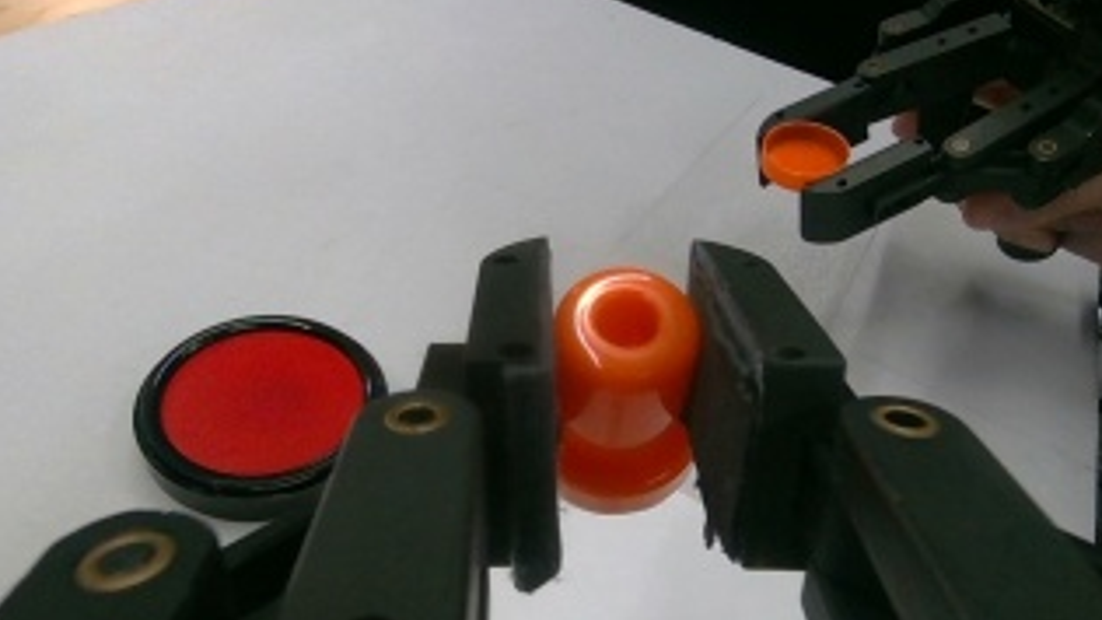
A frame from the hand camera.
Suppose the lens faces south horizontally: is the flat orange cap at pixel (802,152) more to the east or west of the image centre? West
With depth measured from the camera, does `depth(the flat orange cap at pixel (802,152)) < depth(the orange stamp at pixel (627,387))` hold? No
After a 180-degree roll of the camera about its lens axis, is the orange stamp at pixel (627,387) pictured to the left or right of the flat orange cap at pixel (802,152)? Right
